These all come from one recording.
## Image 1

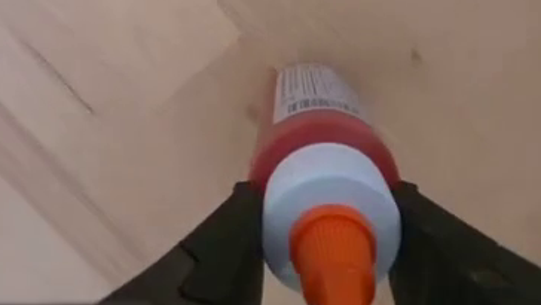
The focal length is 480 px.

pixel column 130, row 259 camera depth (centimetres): 21.7
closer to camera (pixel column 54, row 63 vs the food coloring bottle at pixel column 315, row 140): food coloring bottle at pixel column 315, row 140
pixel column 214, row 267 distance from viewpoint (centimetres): 6.6
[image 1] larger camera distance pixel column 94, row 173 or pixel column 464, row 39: pixel column 94, row 173
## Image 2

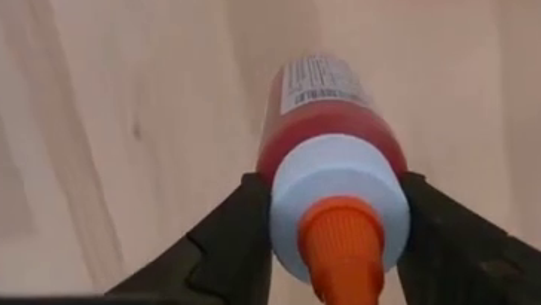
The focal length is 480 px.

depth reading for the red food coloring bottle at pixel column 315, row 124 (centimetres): 10.3
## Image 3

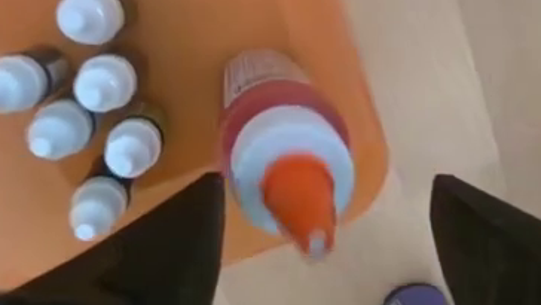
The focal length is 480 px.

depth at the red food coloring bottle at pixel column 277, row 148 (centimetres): 9.9
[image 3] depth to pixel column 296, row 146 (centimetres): 9.9
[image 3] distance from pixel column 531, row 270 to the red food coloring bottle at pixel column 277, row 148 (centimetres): 5.0
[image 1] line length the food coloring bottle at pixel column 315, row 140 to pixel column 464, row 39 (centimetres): 10.6
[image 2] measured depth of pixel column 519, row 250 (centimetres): 7.0
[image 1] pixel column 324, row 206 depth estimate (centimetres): 8.7
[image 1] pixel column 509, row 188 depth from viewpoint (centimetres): 19.3
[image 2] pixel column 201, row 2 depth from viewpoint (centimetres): 25.2
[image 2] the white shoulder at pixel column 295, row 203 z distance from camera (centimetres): 8.8
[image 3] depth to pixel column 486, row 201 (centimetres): 8.8
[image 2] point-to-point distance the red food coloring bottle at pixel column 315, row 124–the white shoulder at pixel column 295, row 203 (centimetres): 2.2
